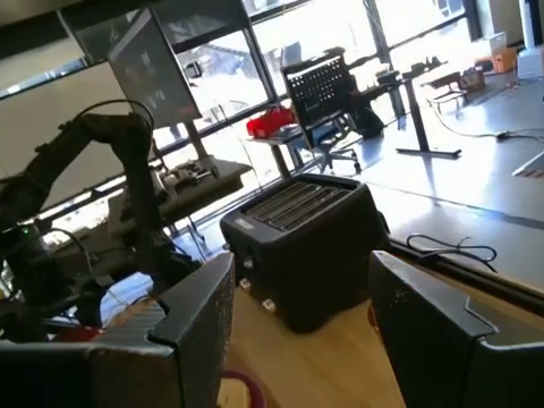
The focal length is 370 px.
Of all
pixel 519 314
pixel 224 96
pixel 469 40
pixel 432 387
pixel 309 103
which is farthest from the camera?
pixel 469 40

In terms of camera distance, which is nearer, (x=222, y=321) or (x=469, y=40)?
(x=222, y=321)

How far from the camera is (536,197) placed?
223.7cm

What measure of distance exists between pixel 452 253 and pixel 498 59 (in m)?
5.189

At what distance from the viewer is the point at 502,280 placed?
510 millimetres

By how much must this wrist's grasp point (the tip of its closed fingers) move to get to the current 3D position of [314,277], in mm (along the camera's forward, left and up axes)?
(459, -56, -94)

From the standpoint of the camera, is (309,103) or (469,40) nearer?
(309,103)

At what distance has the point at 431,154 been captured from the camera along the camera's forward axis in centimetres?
340.7

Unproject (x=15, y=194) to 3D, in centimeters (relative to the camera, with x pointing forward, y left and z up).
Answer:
(52.5, 37.2, 1.4)

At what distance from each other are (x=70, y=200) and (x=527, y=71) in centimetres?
496.5

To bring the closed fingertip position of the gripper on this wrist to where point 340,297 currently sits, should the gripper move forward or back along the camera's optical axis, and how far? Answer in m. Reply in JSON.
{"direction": "forward", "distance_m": 0.486}

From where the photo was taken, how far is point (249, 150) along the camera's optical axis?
363.5 cm

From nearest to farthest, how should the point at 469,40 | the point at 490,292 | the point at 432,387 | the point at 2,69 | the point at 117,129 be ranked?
the point at 432,387 → the point at 490,292 → the point at 117,129 → the point at 2,69 → the point at 469,40

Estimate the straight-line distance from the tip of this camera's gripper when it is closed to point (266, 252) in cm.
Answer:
43.7

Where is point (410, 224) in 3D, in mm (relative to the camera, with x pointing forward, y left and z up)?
(2494, -939, -142)

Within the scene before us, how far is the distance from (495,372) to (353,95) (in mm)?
2893

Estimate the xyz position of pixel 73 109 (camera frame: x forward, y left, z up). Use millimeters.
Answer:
(3055, 1672, 795)

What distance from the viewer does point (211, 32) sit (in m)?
3.657

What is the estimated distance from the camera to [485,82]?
187.50 inches

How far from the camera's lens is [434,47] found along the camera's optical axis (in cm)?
479.6

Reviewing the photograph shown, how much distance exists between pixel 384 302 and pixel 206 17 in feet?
13.283

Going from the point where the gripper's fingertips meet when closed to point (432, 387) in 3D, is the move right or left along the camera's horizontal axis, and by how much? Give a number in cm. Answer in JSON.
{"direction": "right", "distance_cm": 2.2}

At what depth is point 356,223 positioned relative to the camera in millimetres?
593

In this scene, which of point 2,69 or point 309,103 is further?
point 2,69

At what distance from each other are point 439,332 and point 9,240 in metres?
0.611

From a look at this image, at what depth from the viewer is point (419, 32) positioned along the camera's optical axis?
4669 millimetres

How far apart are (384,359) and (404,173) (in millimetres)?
2993
